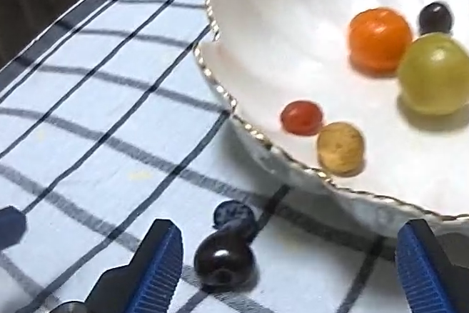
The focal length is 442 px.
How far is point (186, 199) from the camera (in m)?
0.233
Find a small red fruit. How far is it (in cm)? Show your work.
Location: (302, 117)
Endpoints: (280, 118), (323, 118)
Apparent size = 323 - 280 = 43 px
Real size ≈ 2.5 cm
Distance from the camera = focal length · real size / apparent size = 442 · 2.5 / 43 = 25.7 cm
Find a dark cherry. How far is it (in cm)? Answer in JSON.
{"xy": [223, 259], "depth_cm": 18.3}
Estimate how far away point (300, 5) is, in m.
0.318
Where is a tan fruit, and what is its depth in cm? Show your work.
Location: (341, 149)
Endpoints: (315, 149), (365, 149)
Apparent size = 365 - 315 = 50 px
Real size ≈ 2.5 cm
Distance from the camera = focal length · real size / apparent size = 442 · 2.5 / 50 = 22.1 cm
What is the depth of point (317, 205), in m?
0.225
